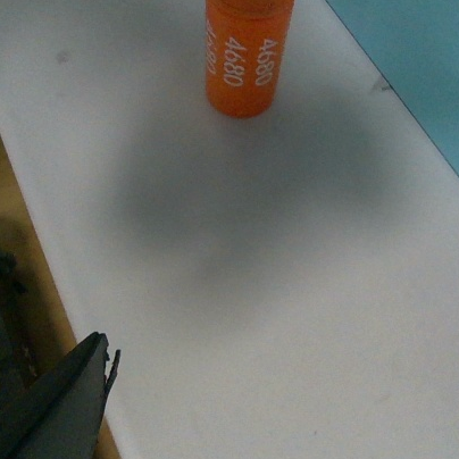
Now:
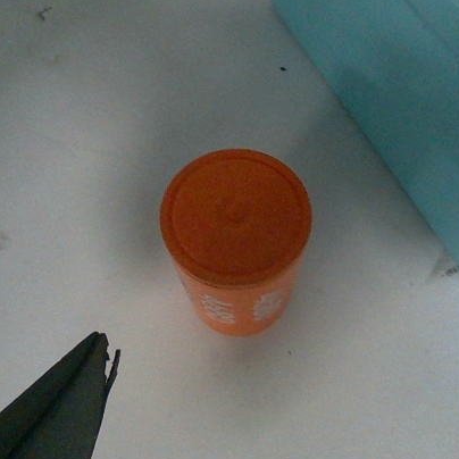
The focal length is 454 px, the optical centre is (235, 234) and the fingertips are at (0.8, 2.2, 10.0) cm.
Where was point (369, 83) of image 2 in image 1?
out of view
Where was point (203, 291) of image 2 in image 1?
[229, 32]
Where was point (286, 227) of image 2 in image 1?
out of view
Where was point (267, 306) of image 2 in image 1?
[265, 65]
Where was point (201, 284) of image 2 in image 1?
[230, 19]
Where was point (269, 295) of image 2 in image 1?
[268, 47]
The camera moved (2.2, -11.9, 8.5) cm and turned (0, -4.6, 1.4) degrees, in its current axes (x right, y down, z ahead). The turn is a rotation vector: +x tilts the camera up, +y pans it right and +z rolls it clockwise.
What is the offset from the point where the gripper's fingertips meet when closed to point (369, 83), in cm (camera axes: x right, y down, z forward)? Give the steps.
Match in image 1: out of view, so can't triangulate
Estimated depth: about 20.5 cm
Right of the camera = (x - centre x) * depth / focal length = (369 - 235) * 20.5 / 454 = 6.1 cm
Down from the camera = (y - centre y) * depth / focal length = (83 - 234) * 20.5 / 454 = -6.8 cm
Offset = (right, down, depth) - fingertips = (6.1, -6.8, 20.5) - (0.8, 2.2, 10.0) = (5.3, -9.0, 10.5) cm
Is that point where the fingertips would close? no
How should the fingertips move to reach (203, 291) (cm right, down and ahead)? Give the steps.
Match in image 1: (229, 32)
Lens distortion: small
Without the rotation = (229, 32) rotated by (0, 4.6, -1.4) degrees = (261, 31)
Parallax in y = 31 - 291 = -260 px
Pixels from centre = 31 - 234 = -203 px
Depth = (focal length * move down - pixels from centre * move ahead) / parallax = (454 * (-11.9) - (-203) * 8.5) / (-260) = (-5402.6 - (-1725.5)) / (-260) = -3677.1 / (-260) = 14.1 cm
Right of the camera = (x - centre x) * depth / focal length = (203 - 235) * 14.1 / 454 = -1.0 cm
Down from the camera = (y - centre y) * depth / focal length = (291 - 234) * 14.1 / 454 = 1.8 cm
Offset = (right, down, depth) - fingertips = (-1.0, 1.8, 14.1) - (0.8, 2.2, 10.0) = (-1.8, -0.4, 4.1) cm
Is that point where the fingertips would close? no
